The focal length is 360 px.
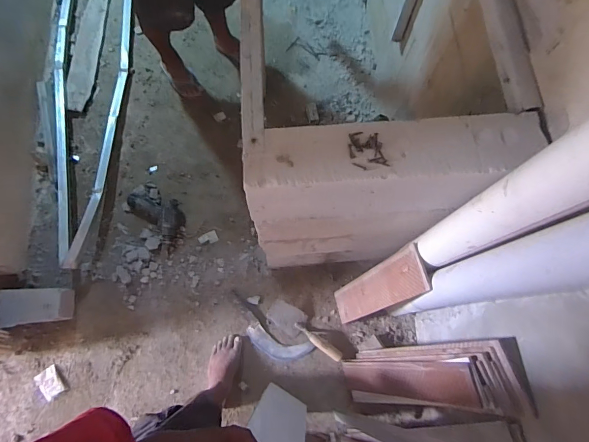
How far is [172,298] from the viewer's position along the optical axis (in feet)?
4.434

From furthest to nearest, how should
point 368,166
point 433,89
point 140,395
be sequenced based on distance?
1. point 140,395
2. point 433,89
3. point 368,166

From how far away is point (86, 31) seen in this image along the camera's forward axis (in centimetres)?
166.5

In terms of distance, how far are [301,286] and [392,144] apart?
0.880 metres

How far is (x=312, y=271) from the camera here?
1373 mm

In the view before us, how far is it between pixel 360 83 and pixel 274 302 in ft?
3.422

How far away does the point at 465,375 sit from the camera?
691mm

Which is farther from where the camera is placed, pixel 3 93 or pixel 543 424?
pixel 3 93

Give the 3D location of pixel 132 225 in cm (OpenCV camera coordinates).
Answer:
(-64.1, 1.7, 141.4)

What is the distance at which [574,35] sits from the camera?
53.3cm

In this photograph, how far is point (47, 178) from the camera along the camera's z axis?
1493 mm

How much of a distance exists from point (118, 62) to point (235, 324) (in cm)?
128.5

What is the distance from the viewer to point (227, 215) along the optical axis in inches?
55.47

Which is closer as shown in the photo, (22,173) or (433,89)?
(433,89)

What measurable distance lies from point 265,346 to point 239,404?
0.709ft

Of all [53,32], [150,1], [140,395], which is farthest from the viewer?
[53,32]

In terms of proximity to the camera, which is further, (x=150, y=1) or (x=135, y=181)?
(x=135, y=181)

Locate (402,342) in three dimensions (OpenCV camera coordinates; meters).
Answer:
(0.391, 0.439, 1.289)

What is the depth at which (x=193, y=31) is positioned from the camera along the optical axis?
5.632 feet

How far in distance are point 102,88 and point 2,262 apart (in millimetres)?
828

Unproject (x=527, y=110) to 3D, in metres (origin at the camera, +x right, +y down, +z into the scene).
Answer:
(0.386, -0.182, 0.591)

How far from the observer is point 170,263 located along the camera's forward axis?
1385 mm

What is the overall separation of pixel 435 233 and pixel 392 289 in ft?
0.790
